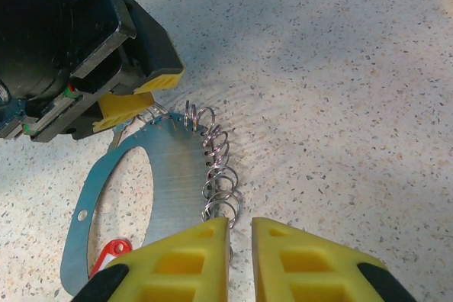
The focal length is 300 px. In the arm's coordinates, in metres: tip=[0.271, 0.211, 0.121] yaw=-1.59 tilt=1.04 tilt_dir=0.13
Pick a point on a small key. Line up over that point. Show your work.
Small key: at (117, 138)
Where the gripper would land: (285, 270)
Gap right in the image ≈ -0.142 m
Gap up in the image ≈ 0.113 m
Image right, in the arm's axes = (cos(yaw), sin(yaw)) = (cos(-1.59), sin(-1.59)) = (-0.019, -1.000)
Image up, in the arm's axes = (-sin(yaw), cos(yaw)) = (1.000, -0.019)
Move = gap right × image right + gap up × image up = -0.142 × (-0.019, -1.000) + 0.113 × (1.000, -0.019) = (0.116, 0.140) m
Goal = tip + move = (0.271, 0.211) + (0.116, 0.140) = (0.387, 0.351) m
Length of the move = √(0.116² + 0.140²) = 0.182 m
Lined up to begin with (within 0.02 m)? 0.182 ≥ 0.02, so no
